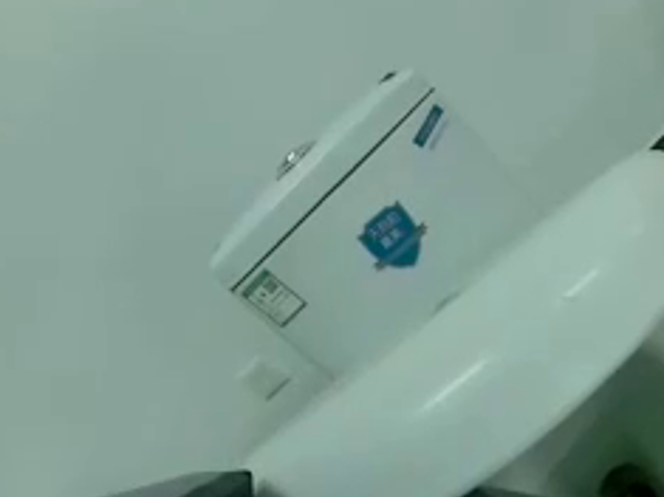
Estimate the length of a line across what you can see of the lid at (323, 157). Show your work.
Physical size ~ 31.3 cm
Endpoints: (212, 267), (412, 71)
Apparent size = sqrt((412 - 212)**2 + (267 - 71)**2) = 280 px
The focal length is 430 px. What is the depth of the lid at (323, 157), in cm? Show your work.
Distance = focal length * physical size / apparent size = 430 * 31.3 / 280 = 48.1 cm
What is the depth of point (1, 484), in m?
0.968
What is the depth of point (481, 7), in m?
0.773
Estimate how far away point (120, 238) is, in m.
0.815
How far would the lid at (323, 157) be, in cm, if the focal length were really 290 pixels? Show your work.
Distance = focal length * physical size / apparent size = 290 * 31.3 / 280 = 32.4 cm
